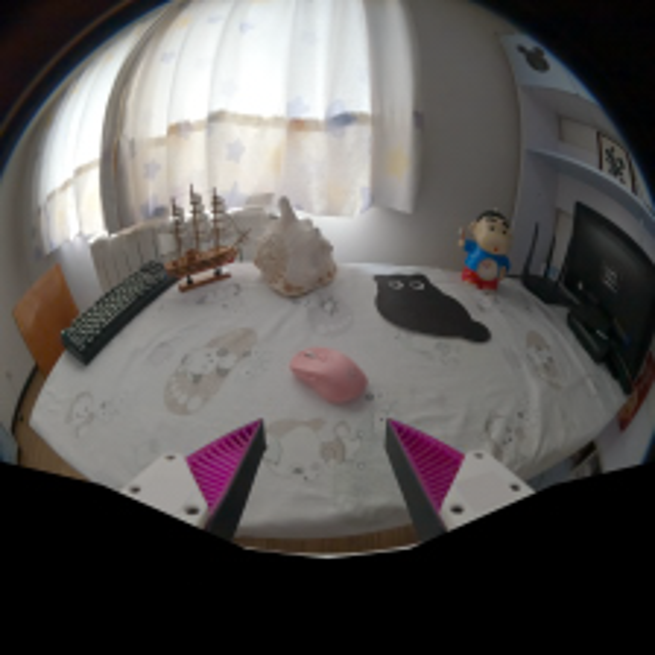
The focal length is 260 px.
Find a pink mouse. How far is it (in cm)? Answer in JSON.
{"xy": [331, 375], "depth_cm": 31.9}
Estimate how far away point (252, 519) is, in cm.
19.0
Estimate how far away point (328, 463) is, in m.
0.253
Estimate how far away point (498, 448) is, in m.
0.255
